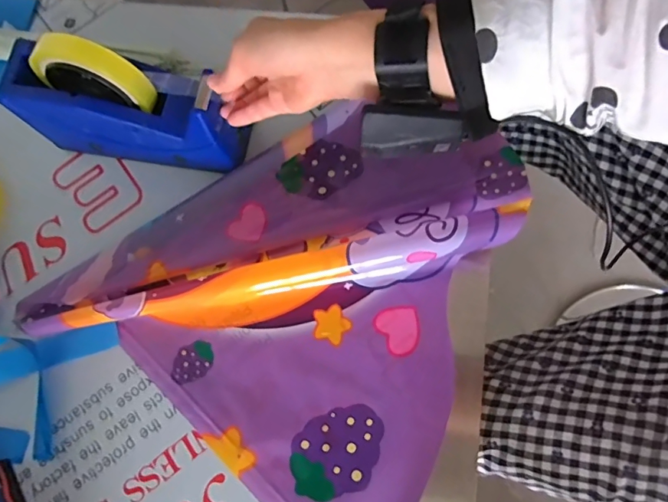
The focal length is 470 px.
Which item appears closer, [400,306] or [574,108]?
[574,108]

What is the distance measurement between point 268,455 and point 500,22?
38.4cm

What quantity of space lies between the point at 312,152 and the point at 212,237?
0.13 m

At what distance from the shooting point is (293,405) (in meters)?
0.43

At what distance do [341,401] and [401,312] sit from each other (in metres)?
0.10

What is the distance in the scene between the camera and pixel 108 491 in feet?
1.42

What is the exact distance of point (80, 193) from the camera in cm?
51.9

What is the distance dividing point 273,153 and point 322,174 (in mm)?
54

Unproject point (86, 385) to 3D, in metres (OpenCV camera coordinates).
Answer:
(-0.236, 0.129, 0.460)

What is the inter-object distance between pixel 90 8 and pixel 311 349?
0.48 meters

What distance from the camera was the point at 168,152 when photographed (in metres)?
0.47

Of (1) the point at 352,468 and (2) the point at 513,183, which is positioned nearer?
(1) the point at 352,468

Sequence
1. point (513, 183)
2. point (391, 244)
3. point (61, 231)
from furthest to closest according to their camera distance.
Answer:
point (61, 231)
point (513, 183)
point (391, 244)

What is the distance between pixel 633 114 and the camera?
0.862 feet

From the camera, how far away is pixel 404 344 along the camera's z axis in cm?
43.5

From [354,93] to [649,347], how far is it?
0.35 m

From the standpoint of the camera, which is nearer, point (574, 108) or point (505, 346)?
point (574, 108)

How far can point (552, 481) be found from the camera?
1.312 ft

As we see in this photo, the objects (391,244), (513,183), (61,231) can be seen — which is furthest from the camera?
(61,231)

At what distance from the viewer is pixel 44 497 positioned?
1.428ft

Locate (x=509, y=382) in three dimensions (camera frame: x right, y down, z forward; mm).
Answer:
(170, 127, 442)

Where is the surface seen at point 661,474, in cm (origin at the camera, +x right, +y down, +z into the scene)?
(25.8, 17.5, 34.9)

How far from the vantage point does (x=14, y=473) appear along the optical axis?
442 mm
